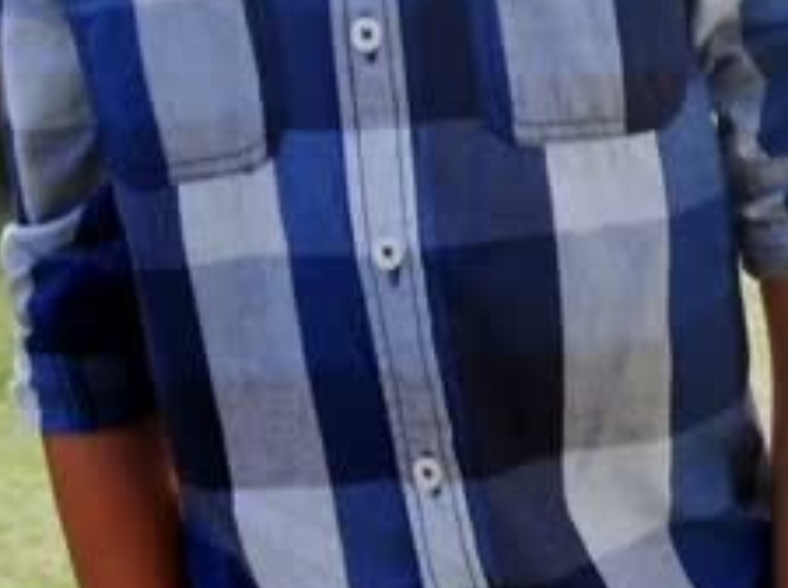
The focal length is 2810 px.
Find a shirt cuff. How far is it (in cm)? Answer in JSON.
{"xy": [78, 393], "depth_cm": 114.2}
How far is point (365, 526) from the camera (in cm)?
110.5
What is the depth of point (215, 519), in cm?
112.7
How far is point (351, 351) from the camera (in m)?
1.096
